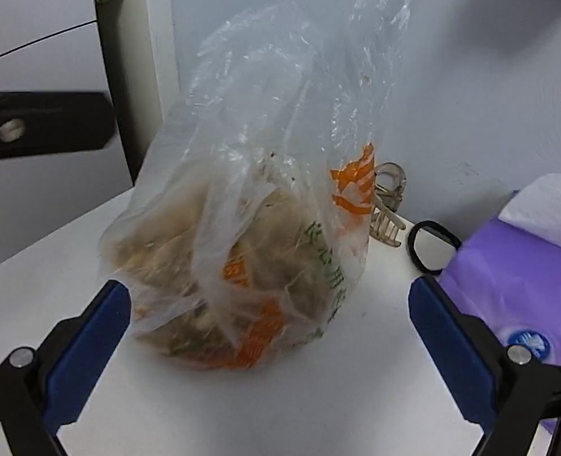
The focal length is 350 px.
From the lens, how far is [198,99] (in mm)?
176

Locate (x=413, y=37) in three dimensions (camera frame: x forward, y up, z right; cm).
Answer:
(18.9, 12.1, 8.8)

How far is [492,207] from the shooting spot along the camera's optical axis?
0.707ft

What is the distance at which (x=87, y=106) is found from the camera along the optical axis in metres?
0.085

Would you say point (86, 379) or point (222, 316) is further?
point (222, 316)

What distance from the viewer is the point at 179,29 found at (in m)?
0.330

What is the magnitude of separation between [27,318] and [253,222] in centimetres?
17.9

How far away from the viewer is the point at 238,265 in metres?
0.150

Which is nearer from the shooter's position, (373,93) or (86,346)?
(86,346)

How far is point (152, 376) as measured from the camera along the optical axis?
0.173 meters

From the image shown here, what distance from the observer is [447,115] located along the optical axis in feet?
0.673

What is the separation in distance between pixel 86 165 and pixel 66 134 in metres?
0.367

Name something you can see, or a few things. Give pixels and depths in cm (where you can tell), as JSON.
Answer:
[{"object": "white counter", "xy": [249, 432], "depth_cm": 15.4}, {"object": "translucent hair clip", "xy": [388, 205], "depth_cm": 26.8}, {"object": "black hair tie", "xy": [433, 248]}, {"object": "purple tissue pack", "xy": [549, 296], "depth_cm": 12.9}]

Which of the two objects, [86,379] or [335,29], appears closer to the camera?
[86,379]

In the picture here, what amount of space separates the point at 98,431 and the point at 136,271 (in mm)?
96

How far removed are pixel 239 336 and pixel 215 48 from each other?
0.154 metres

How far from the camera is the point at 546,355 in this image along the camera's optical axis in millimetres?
123

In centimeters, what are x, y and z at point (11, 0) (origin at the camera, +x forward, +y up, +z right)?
(21.0, 21.8, -27.1)
